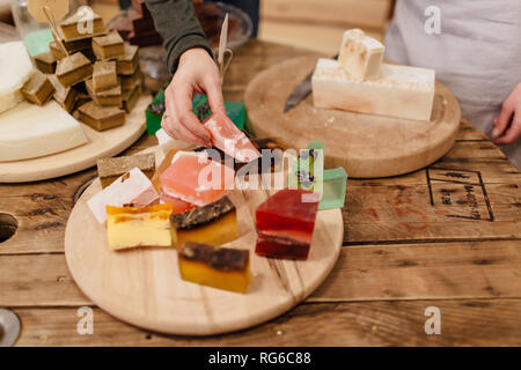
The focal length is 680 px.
measured depth of pixel (460, 249) ... 89.7 cm
camera-to-metal knife distance ... 112.9 cm
closest between the white soap block at (375, 93) and the pink soap bar at (196, 178) ... The pink soap bar
the round wooden board at (190, 302) depth (from camera) ... 80.6 cm
viewer distance to pixel (251, 67) ... 127.0 cm
point-to-point distance the pink soap bar at (196, 178)–the white soap block at (375, 93) ... 34.4 cm
lens-to-pixel (2, 109) distance ... 100.8 cm
